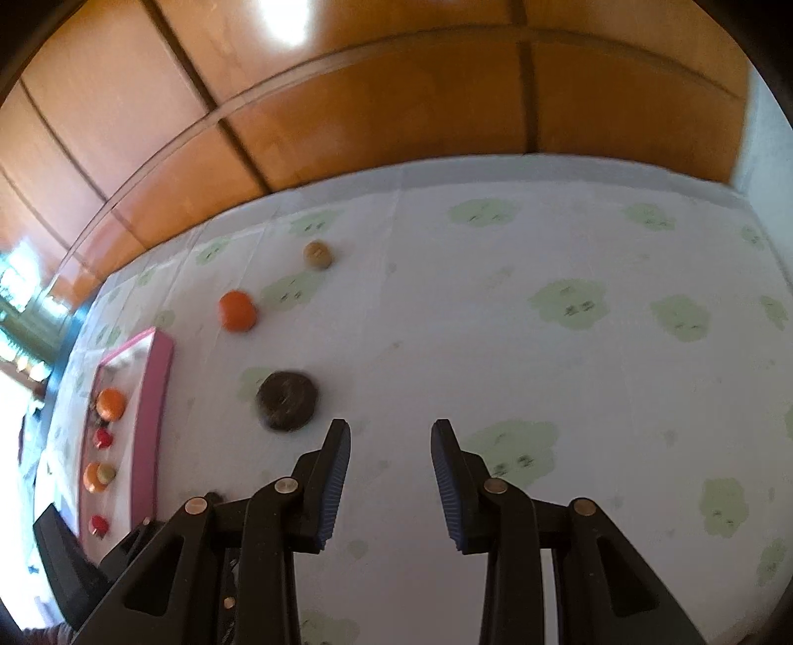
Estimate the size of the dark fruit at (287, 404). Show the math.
Actual size ≈ 4.1 cm
Edges: (287, 370), (287, 432)
Apparent size = 432 - 370 = 62 px
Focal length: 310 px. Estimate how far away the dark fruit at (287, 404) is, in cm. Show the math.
Distance from the camera = focal length · actual size / apparent size = 310 · 4.1 / 62 = 20.5 cm
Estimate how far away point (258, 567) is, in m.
0.05
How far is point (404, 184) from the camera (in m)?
0.29
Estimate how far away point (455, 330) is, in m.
0.20
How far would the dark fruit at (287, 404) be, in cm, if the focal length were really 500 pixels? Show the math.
Distance from the camera = focal length · actual size / apparent size = 500 · 4.1 / 62 = 33.1 cm
